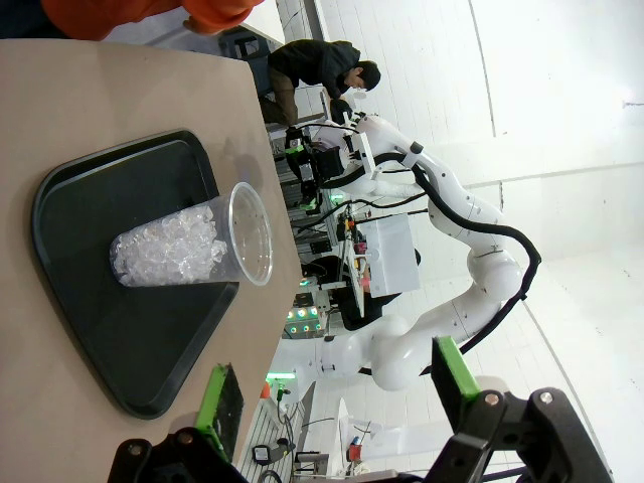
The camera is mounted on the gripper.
What's the depth of the surface at (381,51) in this frame?
343 cm.

What distance is the surface at (466,121) from the camera at?
362 cm.

Estimate the camera's range to the surface at (621,321).
284 cm.

Let me know the depth of the surface at (380,120).
77 cm.

What depth would a depth sensor at the camera report for the surface at (616,303)?
308 cm.

I'm wondering how far the surface at (380,120) is from the surface at (466,121).
341 cm.

Checking: how far is the surface at (533,352) from the surface at (381,51)?
345 cm.

